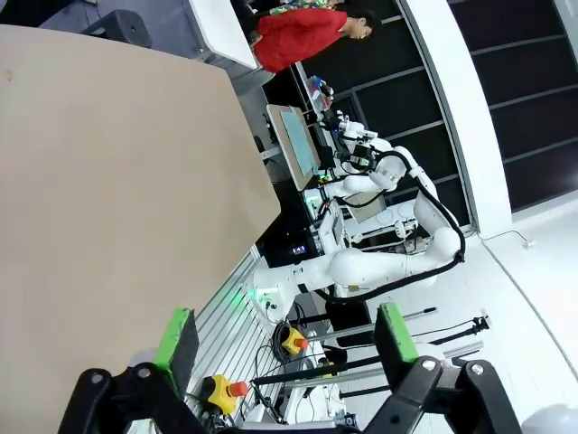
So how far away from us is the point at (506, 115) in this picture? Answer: I'd estimate 3306 mm.
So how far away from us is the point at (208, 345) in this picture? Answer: I'd estimate 821 mm.
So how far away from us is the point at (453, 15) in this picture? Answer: I'd estimate 3001 mm.
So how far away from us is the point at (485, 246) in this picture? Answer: I'd estimate 3387 mm.
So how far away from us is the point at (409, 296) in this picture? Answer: I'd estimate 3246 mm.
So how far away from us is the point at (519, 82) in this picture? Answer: I'd estimate 3109 mm.
